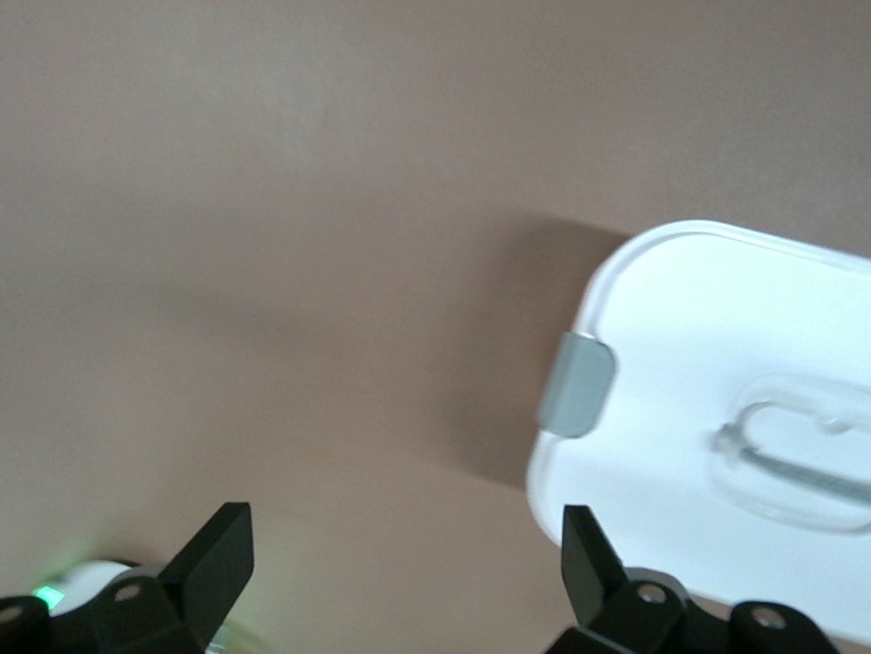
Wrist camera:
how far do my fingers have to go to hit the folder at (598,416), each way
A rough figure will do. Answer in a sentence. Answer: I can't spot any folder.
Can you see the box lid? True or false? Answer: True
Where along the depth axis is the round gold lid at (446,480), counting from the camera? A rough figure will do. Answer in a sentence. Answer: This photo doesn't show any round gold lid.
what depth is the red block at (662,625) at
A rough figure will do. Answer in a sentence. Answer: I can't spot any red block.
